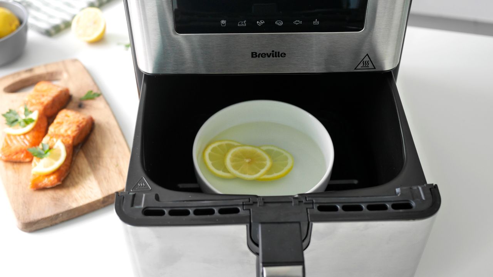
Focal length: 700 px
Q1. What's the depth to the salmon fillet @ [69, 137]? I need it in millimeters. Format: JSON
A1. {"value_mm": 767}

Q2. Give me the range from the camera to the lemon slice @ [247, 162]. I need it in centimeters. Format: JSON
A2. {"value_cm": 63.8}

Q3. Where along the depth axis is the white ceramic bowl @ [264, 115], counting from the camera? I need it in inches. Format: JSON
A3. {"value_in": 26.7}

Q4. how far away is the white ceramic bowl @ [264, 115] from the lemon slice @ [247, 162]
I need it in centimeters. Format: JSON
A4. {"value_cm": 6.2}

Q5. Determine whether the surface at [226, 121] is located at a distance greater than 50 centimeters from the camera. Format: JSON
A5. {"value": true}

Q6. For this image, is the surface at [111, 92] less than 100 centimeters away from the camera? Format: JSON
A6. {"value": true}

